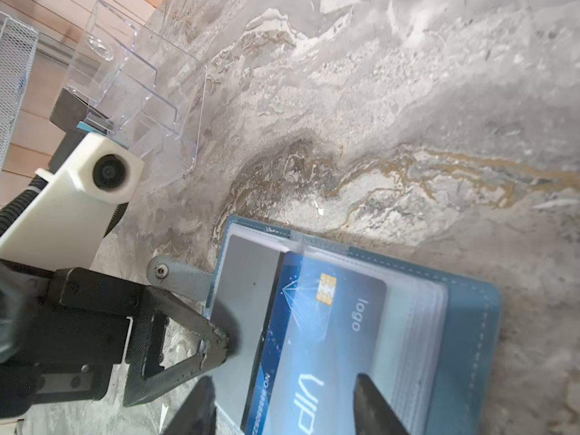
Operator: To keep a napkin apart from the open slate-blue soft card holder at (466,327), which side of the photo, left or right, should it be placed on? Format: JSON
Robot: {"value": "left"}
Operator: To tow the open slate-blue soft card holder at (466,327) toward the nearer side edge of the picture, do you pull it left? Format: JSON
Robot: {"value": "no"}
